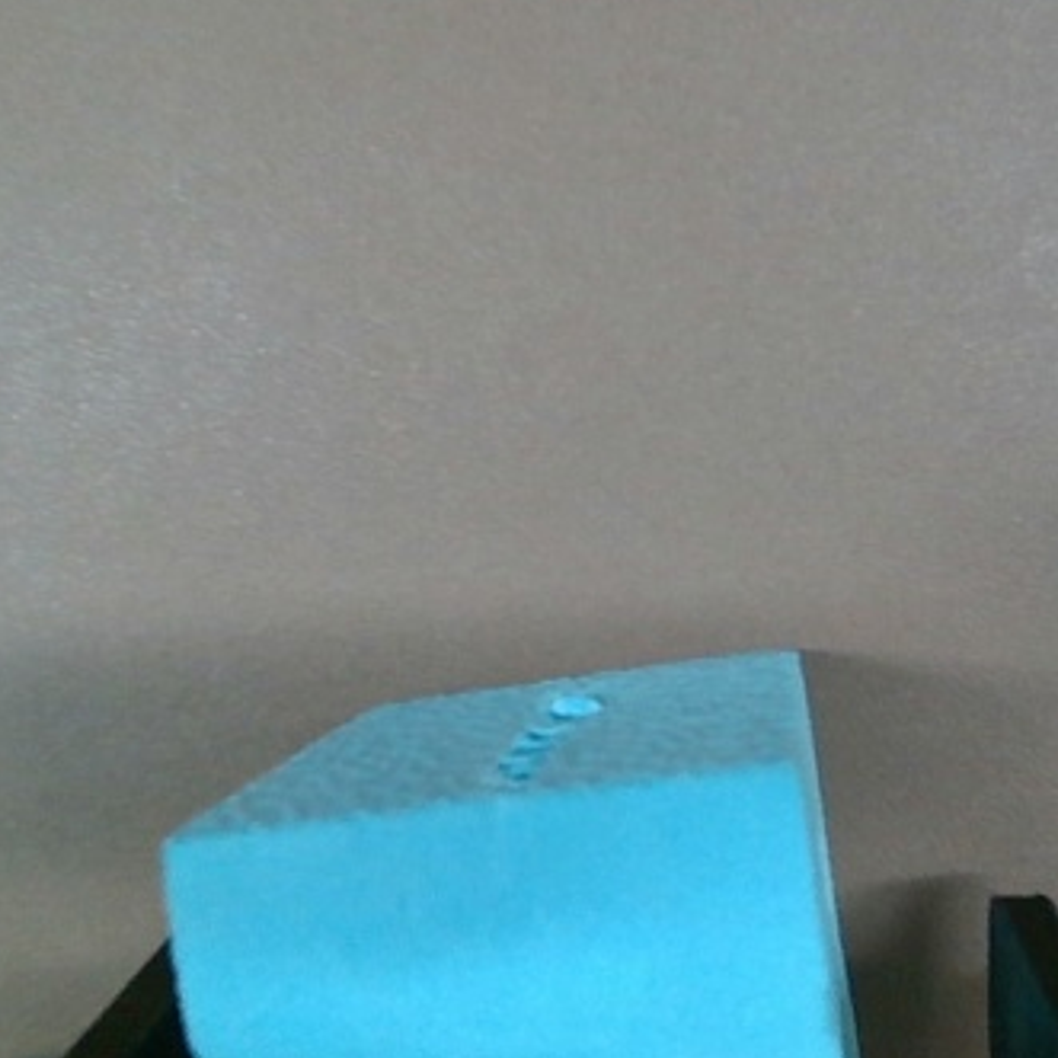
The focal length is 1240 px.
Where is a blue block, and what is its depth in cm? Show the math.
Location: (506, 957)
Opposite edges: (190, 1026), (836, 937)
Span in pixels = √((836 − 190)² + (1026 − 937)²) = 652 px
Actual span ≈ 5.3 cm
Depth = focal length × actual span / span in pixels = 1240 × 5.3 / 652 = 10.1 cm
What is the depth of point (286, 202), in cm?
16.9
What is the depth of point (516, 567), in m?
0.167
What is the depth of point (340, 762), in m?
0.126
